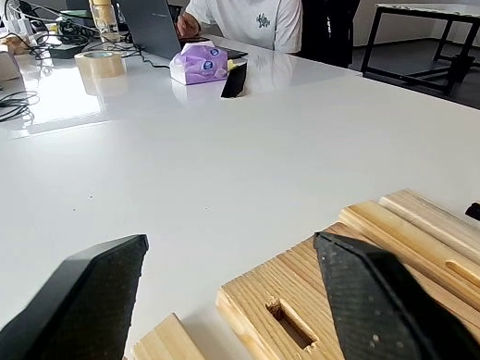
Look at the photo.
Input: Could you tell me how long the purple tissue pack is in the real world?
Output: ~13.9 cm
